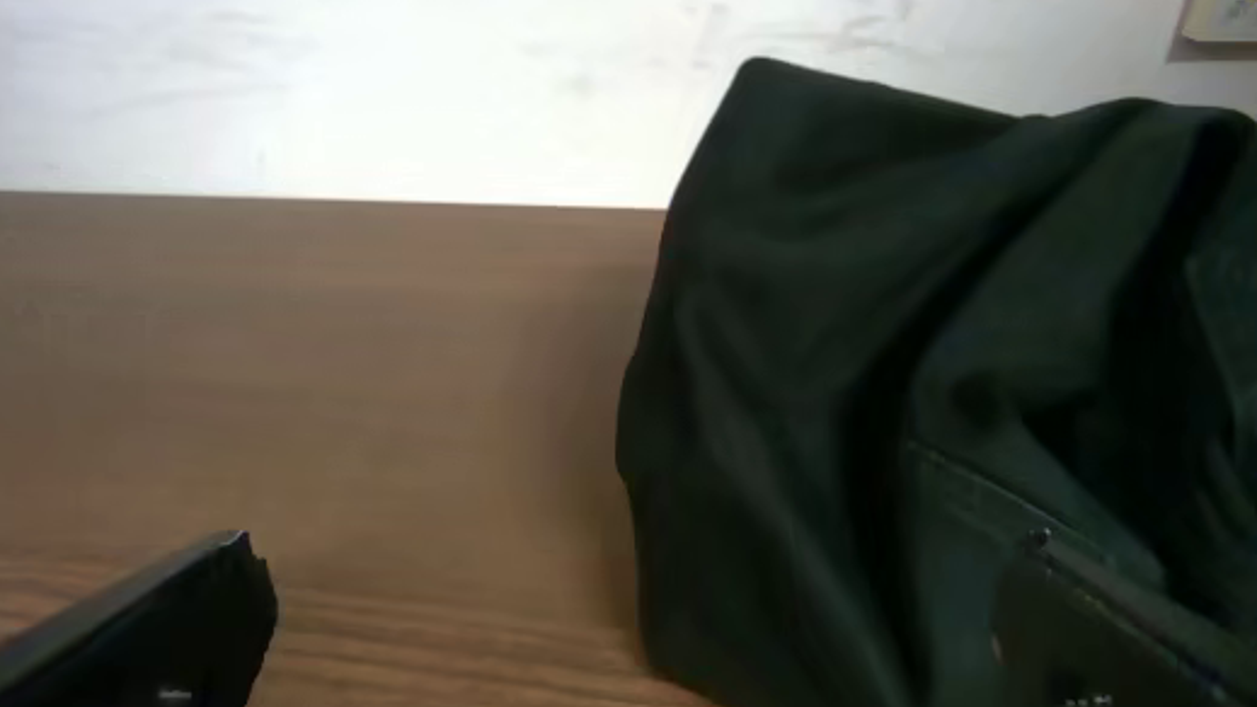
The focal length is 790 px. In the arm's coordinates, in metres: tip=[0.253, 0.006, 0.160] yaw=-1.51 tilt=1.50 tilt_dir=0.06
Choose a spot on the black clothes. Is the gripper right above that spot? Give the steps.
Black clothes: at (923, 337)
Where the gripper would land: below the image
Offset right in the image ~ 0.093 m
Offset up in the image ~ 0.143 m
Image right, in the arm's axes = (cos(yaw), sin(yaw)) = (cos(-1.51), sin(-1.51)) = (0.061, -0.998)
Image up, in the arm's axes = (-sin(yaw), cos(yaw)) = (0.998, 0.061)
Move = offset right * image right + offset up * image up = 0.093 * (0.061, -0.998) + 0.143 * (0.998, 0.061) = (0.148, -0.084) m
Target = tip + move = (0.253, 0.006) + (0.148, -0.084) = (0.401, -0.078) m
Length of the move = sqrt(0.148**2 + (-0.084)**2) = 0.170 m
Lined up (within 0.02 m)? 0.170 >= 0.02, so no
